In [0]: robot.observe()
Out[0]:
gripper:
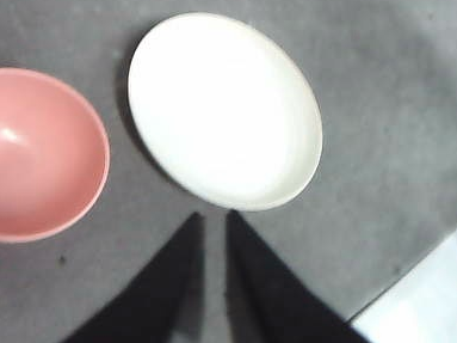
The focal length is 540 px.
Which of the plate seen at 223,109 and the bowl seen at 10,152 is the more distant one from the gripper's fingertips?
The plate
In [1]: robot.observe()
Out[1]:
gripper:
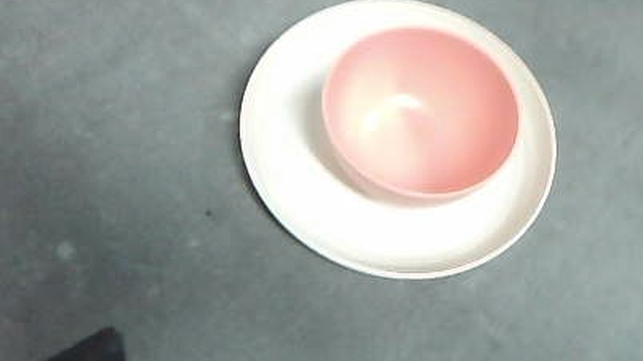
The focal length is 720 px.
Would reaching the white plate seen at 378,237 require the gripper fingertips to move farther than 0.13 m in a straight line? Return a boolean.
True
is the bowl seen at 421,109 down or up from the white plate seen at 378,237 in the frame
Up
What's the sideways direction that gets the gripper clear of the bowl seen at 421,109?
Left
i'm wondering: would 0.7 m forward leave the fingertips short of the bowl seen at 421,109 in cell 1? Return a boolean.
False
